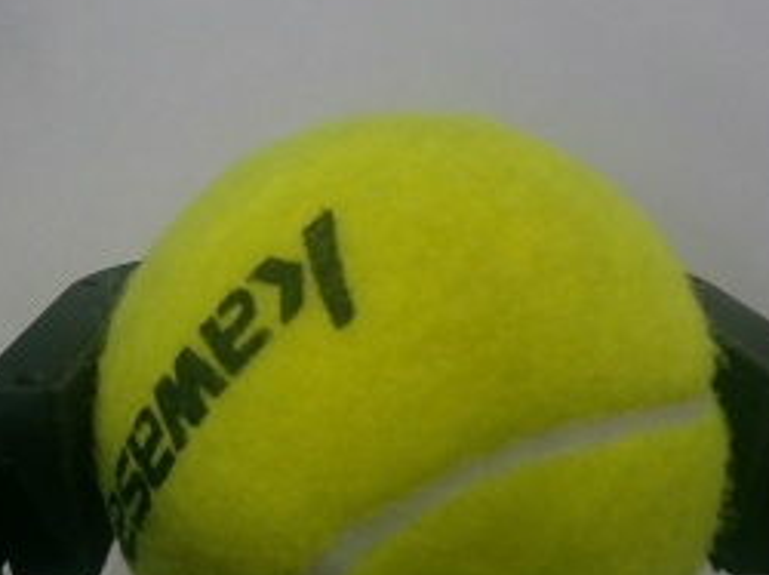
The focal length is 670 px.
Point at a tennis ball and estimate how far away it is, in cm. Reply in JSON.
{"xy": [410, 422], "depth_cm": 5.4}
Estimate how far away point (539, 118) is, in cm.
17.2
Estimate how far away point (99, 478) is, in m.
0.073
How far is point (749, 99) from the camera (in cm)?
16.1
